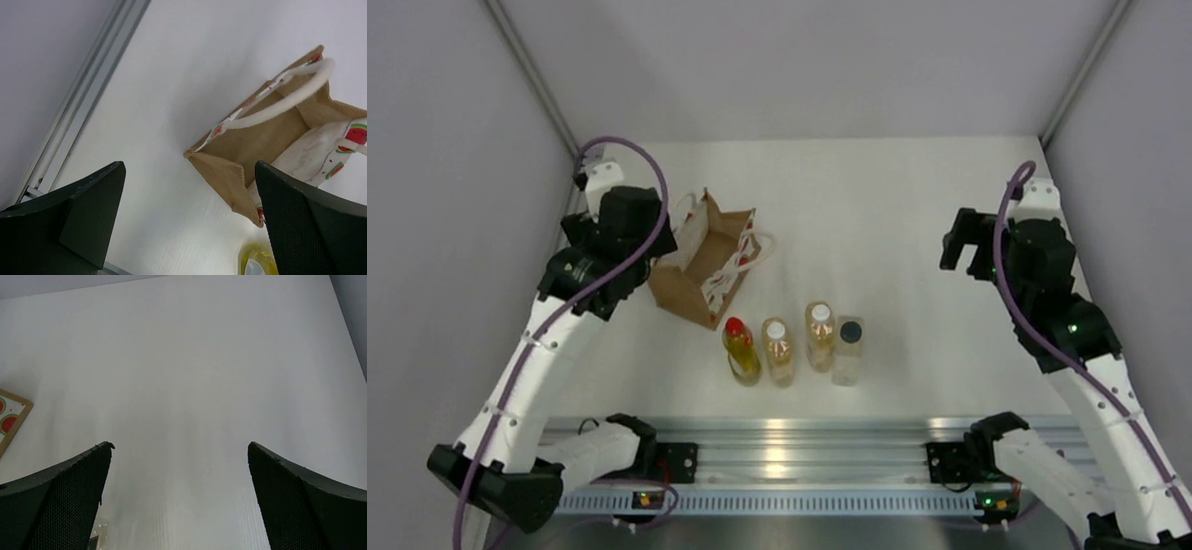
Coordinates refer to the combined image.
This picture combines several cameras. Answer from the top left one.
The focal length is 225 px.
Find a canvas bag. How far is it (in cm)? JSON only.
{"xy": [269, 146], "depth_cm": 41.2}
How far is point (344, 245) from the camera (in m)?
0.062
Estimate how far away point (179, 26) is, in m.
0.464
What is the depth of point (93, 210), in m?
0.103
